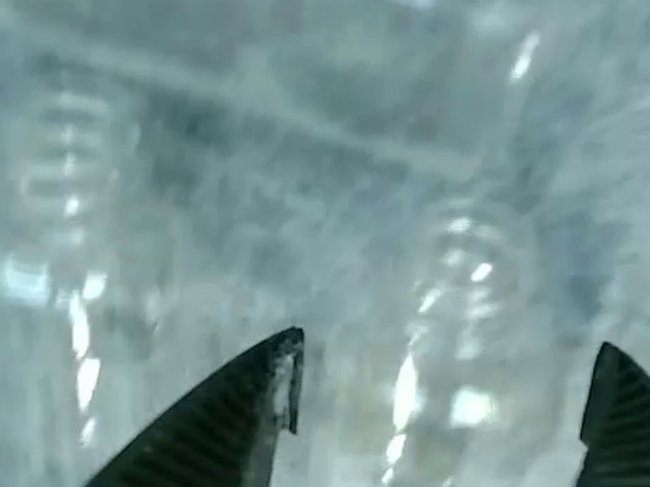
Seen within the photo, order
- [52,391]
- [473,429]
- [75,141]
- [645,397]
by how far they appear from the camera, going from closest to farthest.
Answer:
[645,397]
[75,141]
[473,429]
[52,391]

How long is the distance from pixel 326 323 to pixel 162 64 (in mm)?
63

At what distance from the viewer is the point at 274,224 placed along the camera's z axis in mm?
126

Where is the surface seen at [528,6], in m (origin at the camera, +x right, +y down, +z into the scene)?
(0.030, -0.035, 0.092)

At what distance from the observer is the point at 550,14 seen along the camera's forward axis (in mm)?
92

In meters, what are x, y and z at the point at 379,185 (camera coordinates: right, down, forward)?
(0.010, -0.011, 0.115)

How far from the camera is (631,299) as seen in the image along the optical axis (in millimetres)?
118

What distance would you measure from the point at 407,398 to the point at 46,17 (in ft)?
0.350

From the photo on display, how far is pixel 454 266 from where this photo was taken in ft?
0.401

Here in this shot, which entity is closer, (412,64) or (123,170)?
(412,64)

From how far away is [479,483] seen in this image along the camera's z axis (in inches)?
6.25

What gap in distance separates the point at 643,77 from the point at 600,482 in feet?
0.199

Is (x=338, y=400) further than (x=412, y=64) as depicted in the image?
Yes

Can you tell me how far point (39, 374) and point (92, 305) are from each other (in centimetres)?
3.4

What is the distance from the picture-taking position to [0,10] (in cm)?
11.2

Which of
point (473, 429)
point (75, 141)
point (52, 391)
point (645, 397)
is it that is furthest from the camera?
point (52, 391)

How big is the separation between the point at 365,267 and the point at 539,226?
3.5 cm

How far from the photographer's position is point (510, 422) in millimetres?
144

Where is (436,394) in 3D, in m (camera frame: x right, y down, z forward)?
(0.026, 0.035, 0.144)

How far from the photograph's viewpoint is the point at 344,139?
11.1 cm

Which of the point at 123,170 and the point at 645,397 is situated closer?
the point at 645,397

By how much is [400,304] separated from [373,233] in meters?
0.018

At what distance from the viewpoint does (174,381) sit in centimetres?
16.0
